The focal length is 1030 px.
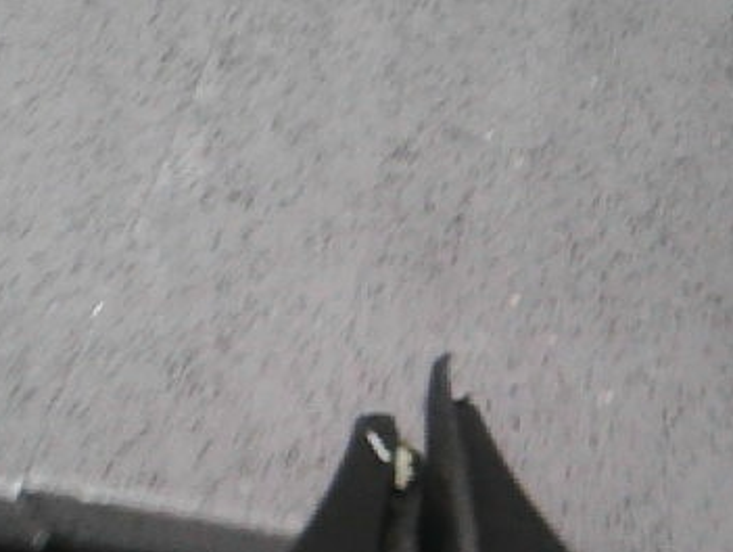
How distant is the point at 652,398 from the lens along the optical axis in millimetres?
321

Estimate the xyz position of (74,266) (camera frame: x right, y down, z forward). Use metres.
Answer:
(-0.096, -0.003, 0.342)

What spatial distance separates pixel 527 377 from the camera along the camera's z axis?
324 mm

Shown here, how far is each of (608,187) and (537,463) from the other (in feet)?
0.372

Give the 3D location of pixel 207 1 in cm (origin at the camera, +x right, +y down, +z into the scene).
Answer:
(-6.5, -11.2, 41.7)

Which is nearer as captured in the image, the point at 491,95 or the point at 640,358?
the point at 640,358

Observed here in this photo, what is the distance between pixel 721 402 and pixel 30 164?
246 mm

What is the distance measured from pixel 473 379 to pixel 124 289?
11.6 cm

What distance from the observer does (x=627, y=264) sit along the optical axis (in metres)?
0.350

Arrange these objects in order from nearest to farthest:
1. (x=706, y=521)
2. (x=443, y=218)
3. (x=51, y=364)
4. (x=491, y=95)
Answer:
(x=706, y=521)
(x=51, y=364)
(x=443, y=218)
(x=491, y=95)

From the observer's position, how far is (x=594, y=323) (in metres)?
0.336

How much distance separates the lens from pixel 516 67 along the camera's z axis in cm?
40.3

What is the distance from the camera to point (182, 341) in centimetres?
32.8

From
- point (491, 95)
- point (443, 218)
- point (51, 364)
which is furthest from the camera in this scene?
point (491, 95)

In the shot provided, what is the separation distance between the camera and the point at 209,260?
1.133 feet

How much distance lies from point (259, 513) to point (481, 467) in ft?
0.686

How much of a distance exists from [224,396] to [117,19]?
0.174 meters

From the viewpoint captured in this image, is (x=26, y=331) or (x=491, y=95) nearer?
(x=26, y=331)

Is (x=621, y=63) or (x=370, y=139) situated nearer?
(x=370, y=139)

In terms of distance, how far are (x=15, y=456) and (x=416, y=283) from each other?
0.436ft

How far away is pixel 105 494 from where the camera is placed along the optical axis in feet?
0.989

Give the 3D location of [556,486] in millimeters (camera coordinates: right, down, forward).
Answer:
(55, 61, 303)

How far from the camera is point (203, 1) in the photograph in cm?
41.7
